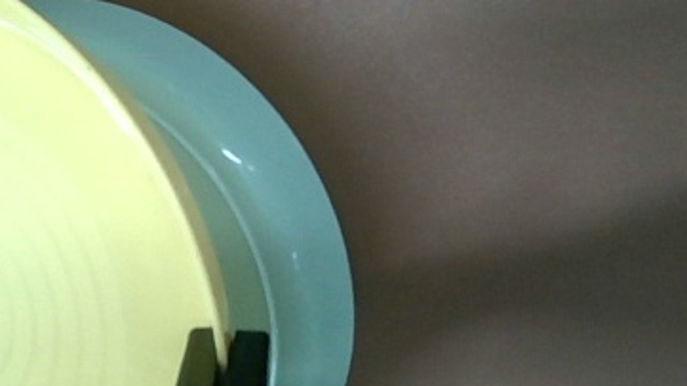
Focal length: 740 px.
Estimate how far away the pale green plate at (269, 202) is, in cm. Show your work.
Actual size ≈ 12.2 cm
Opposite edges: (125, 8), (348, 373)
Size in the image = √((348 - 125)² + (373 - 8)²) = 428 px
Distance = focal length × actual size / size in the image = 740 × 12.2 / 428 = 21.1 cm
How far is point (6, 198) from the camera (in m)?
0.18
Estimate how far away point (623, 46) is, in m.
0.18
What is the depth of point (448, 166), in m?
0.20
